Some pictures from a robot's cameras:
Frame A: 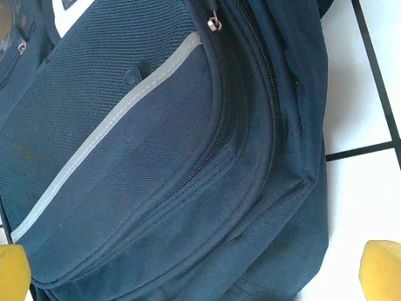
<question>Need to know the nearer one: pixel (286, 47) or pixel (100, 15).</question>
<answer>Pixel (286, 47).</answer>
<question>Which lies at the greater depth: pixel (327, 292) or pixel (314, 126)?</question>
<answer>Pixel (327, 292).</answer>
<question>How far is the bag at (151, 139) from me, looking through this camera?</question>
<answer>0.185 m.</answer>
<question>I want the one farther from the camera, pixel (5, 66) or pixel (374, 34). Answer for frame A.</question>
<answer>Pixel (5, 66).</answer>
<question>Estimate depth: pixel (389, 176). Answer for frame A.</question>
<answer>0.186 m.</answer>
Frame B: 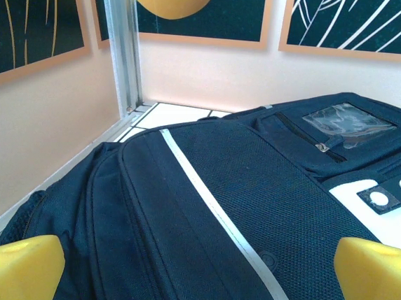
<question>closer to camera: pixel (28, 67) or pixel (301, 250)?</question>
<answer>Pixel (301, 250).</answer>
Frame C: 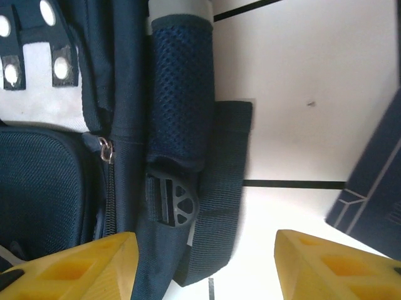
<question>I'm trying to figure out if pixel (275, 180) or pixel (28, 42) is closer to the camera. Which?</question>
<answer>Pixel (275, 180).</answer>
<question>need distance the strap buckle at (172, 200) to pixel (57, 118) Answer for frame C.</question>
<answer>0.108 m.</answer>
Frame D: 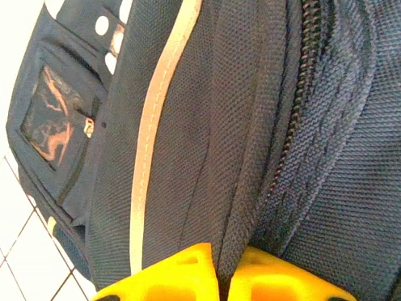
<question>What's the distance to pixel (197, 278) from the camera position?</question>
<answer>0.072 m.</answer>
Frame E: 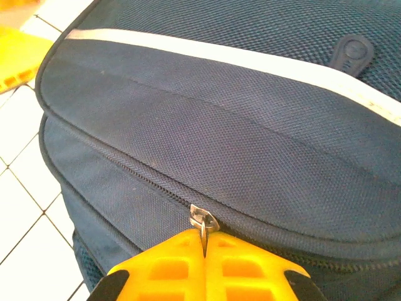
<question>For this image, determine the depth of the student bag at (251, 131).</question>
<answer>0.093 m.</answer>
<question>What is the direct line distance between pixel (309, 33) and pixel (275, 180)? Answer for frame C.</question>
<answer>0.078 m.</answer>
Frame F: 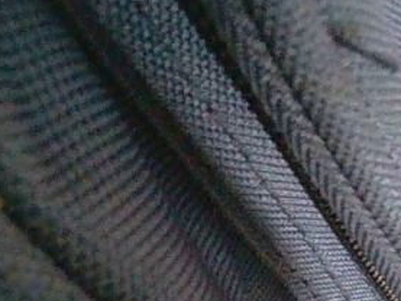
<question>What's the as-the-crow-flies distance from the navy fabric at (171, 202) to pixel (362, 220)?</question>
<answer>0.026 m.</answer>
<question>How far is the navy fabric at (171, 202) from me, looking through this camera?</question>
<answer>0.068 m.</answer>
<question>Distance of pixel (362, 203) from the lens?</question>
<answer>0.073 m.</answer>
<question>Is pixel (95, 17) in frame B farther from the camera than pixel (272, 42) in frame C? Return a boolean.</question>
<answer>True</answer>
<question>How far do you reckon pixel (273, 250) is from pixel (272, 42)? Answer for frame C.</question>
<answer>0.114 m.</answer>
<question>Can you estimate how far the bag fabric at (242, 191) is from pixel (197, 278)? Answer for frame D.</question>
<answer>0.022 m.</answer>
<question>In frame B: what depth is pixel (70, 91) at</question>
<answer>0.391 m.</answer>
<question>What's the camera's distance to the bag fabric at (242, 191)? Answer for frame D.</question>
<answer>0.076 m.</answer>
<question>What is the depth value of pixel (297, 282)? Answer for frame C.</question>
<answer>0.073 m.</answer>
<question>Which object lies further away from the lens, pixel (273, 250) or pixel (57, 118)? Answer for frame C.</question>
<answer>Pixel (57, 118).</answer>
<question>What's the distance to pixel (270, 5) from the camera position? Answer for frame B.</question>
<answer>0.414 m.</answer>
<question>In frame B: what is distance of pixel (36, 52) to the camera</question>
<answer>0.329 m.</answer>
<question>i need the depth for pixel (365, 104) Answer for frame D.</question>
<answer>0.073 m.</answer>
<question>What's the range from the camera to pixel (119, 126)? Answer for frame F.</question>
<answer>0.064 m.</answer>
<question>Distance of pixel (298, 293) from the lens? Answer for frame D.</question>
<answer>0.067 m.</answer>
